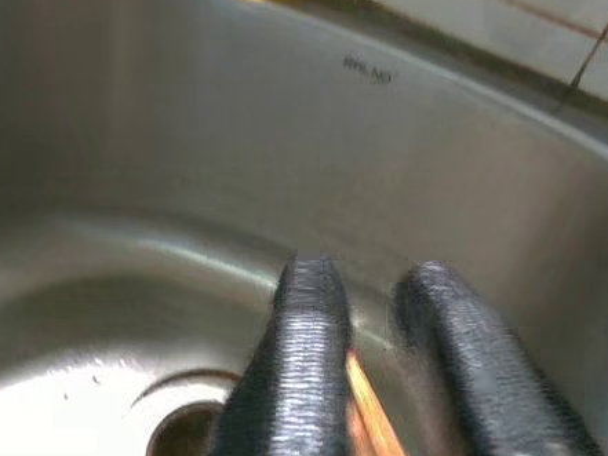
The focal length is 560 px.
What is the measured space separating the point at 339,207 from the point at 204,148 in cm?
9.6

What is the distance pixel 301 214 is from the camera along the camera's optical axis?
0.379 m

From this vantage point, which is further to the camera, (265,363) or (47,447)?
(47,447)

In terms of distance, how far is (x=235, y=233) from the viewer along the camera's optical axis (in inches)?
15.83

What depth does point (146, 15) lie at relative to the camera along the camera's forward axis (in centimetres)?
31.3

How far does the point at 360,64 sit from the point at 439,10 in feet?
0.227

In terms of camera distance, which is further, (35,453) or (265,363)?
(35,453)

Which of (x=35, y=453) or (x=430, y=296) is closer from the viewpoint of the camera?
(x=430, y=296)

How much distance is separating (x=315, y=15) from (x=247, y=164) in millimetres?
103

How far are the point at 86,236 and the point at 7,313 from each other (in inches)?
2.70

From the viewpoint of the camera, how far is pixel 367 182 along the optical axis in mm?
351

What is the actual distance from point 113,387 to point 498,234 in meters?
0.250

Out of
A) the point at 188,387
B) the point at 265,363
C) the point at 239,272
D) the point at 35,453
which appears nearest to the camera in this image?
the point at 265,363

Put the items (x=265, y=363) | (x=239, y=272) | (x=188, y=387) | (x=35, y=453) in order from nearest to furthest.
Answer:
(x=265, y=363) → (x=35, y=453) → (x=188, y=387) → (x=239, y=272)

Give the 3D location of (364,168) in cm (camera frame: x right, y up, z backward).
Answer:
(3.8, 3.7, -34.7)

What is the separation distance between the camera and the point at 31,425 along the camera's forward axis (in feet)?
1.027

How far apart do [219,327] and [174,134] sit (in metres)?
0.134

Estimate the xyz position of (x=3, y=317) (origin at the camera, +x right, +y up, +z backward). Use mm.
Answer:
(-186, -55, -350)

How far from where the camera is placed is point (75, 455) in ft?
1.010

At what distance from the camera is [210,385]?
360mm

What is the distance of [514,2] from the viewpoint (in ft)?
1.074

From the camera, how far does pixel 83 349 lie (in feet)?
1.164

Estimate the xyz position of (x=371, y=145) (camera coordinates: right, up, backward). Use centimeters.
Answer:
(4.1, 5.0, -33.8)
